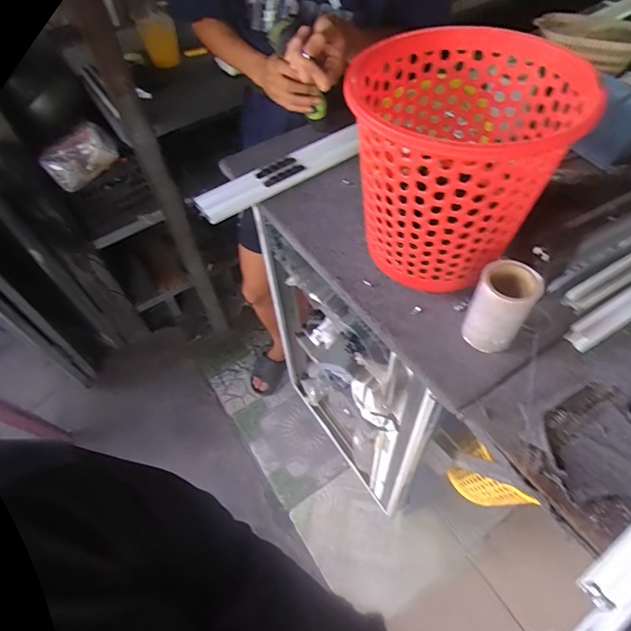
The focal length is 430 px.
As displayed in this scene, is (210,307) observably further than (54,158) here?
Yes

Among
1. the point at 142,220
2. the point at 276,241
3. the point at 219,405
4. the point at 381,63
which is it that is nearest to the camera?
the point at 381,63

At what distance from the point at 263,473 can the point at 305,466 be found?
0.147 metres

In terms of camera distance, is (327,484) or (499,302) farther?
(327,484)

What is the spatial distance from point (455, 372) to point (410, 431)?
0.847 feet

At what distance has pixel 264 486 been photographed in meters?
1.339

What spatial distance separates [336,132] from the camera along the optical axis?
2.553ft

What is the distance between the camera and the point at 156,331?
5.402ft

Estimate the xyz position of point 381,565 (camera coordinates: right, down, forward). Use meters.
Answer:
(0.197, 0.746, 1.268)

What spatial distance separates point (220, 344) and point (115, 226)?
60.1cm

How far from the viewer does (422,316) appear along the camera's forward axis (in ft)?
1.858

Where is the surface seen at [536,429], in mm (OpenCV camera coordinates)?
(238, 122, 458)

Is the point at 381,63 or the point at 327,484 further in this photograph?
the point at 327,484

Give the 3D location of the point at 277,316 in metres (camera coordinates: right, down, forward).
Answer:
(-0.115, 0.003, 1.276)

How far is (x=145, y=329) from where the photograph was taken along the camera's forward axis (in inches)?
64.35

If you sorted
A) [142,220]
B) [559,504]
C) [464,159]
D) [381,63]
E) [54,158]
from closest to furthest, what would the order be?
1. [464,159]
2. [559,504]
3. [381,63]
4. [54,158]
5. [142,220]

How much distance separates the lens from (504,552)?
1257 millimetres

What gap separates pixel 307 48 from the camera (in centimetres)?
63.7

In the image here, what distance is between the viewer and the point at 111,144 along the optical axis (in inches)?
39.79

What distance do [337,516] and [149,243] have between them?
1.061 metres

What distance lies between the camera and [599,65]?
84.6 centimetres

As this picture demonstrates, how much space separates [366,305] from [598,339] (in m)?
0.290

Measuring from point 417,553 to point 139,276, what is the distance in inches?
49.07
